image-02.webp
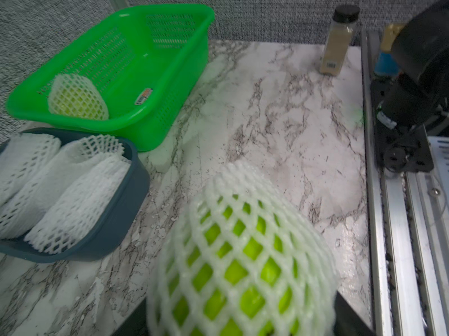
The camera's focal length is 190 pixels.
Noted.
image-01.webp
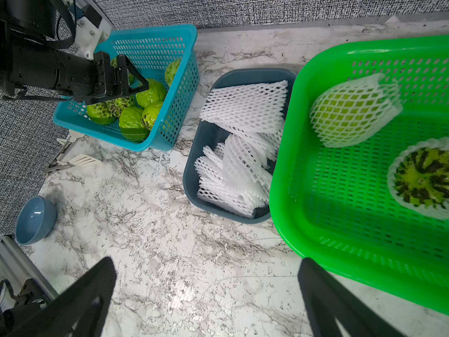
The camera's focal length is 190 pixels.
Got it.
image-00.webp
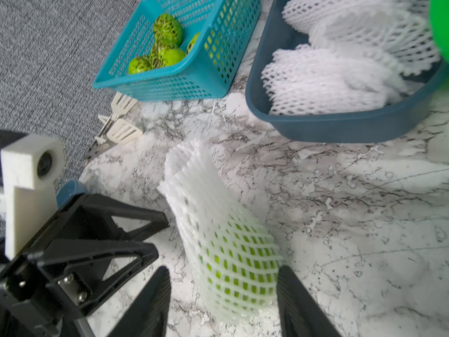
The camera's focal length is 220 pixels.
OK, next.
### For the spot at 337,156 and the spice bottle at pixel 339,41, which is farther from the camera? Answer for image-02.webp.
spice bottle at pixel 339,41

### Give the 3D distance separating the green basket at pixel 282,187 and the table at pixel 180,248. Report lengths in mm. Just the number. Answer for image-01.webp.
234

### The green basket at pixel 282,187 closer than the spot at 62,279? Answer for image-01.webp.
Yep.

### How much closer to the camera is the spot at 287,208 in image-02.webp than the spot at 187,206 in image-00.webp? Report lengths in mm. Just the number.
56

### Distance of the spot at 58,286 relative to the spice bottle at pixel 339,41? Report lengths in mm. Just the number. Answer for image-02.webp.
563

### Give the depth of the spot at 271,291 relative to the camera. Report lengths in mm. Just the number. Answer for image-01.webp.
303

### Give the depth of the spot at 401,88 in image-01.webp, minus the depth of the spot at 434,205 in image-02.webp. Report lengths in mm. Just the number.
48

